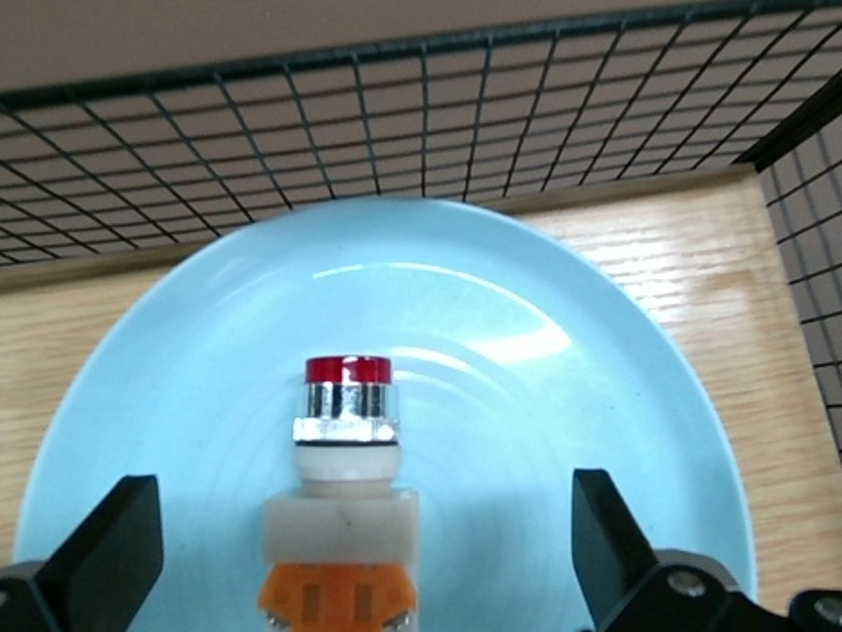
Per the wrist feed, pointing the jaws at the plate at (535, 373) needs a move up.
To reach the plate at (535, 373), the hand has to go right.
